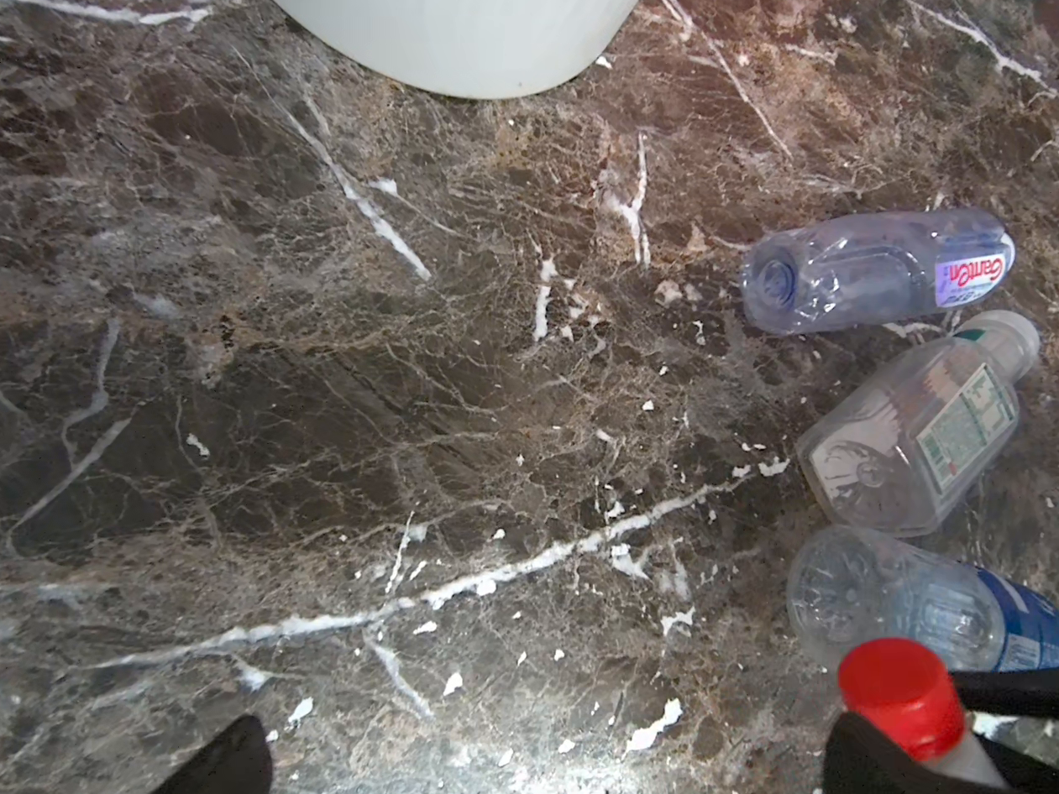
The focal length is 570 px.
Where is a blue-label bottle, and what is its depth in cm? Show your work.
Pixel: (930, 606)
Edge pixels: (786, 597), (1046, 600)
Span in the image = sqrt((1046 - 786)^2 + (600 - 597)^2) = 260 px
True span: about 12.1 cm
Distance = focal length * true span / span in the image = 570 * 12.1 / 260 = 26.5 cm
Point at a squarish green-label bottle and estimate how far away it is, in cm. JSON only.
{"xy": [912, 432], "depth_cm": 25.4}
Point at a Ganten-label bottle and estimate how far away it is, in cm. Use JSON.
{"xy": [878, 271], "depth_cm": 27.8}
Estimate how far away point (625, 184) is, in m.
0.295
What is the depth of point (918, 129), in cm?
39.7
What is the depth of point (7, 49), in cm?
20.4
